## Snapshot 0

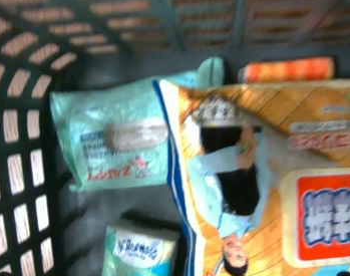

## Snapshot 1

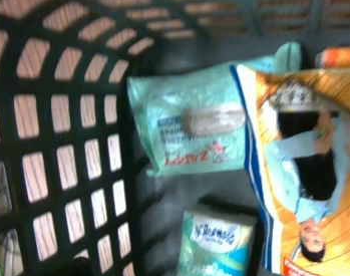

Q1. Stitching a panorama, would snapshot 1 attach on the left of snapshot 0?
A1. yes

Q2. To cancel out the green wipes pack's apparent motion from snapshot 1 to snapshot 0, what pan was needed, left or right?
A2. left

